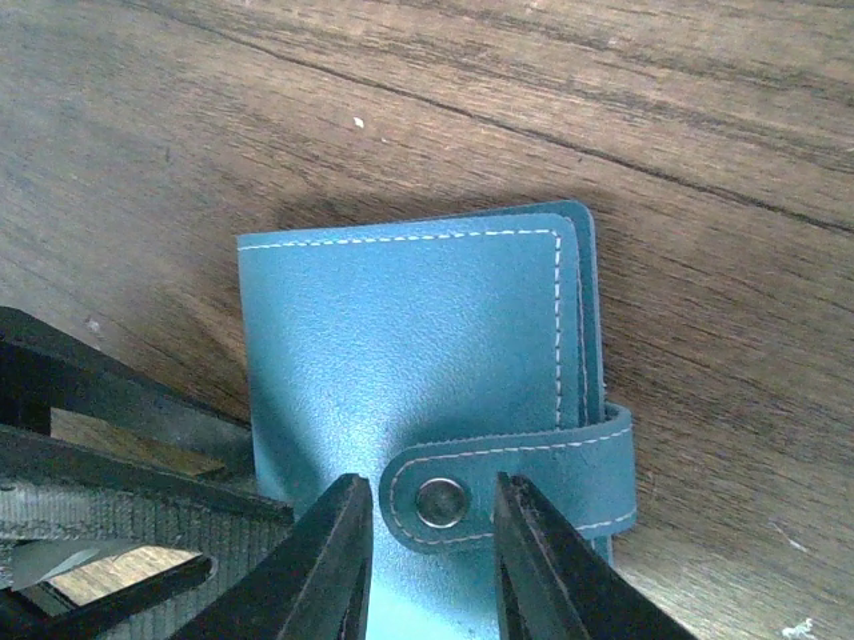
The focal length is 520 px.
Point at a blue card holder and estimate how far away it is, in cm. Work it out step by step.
Position in the image: (424, 352)
Edge pixels: (256, 448), (623, 409)
Apparent size = √((623 − 256)² + (448 − 409)²) = 369 px
Real size ≈ 7.8 cm
Depth = focal length × real size ÷ apparent size = 520 × 7.8 ÷ 369 = 11.0 cm
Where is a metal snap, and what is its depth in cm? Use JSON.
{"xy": [441, 500], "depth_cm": 9.7}
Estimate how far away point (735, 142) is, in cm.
9.7
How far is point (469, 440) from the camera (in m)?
0.10
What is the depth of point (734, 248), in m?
0.10
